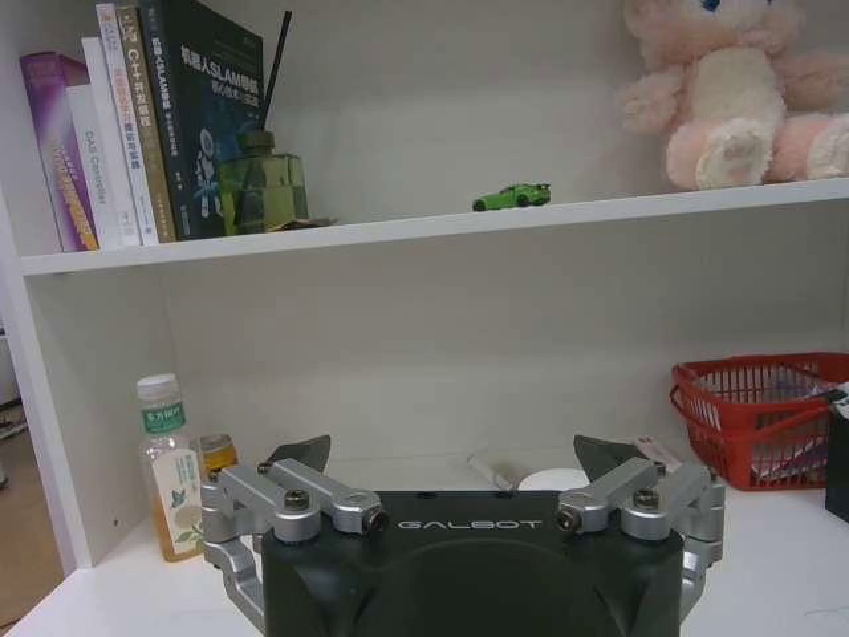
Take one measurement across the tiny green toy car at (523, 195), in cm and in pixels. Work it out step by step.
Real size ≈ 7.6 cm
Edge pixels: (476, 200), (550, 193)
Size in the image = √((550 − 476)² + (200 − 193)²) = 74 px
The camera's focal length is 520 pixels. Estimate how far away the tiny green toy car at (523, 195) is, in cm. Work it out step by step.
Distance from the camera = focal length × real size / size in the image = 520 × 7.6 / 74 = 53.4 cm
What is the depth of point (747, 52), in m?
0.55
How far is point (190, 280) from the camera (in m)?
0.76
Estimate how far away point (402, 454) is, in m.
0.79
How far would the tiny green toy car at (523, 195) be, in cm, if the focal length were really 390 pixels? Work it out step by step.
Distance from the camera = focal length × real size / size in the image = 390 × 7.6 / 74 = 40.1 cm
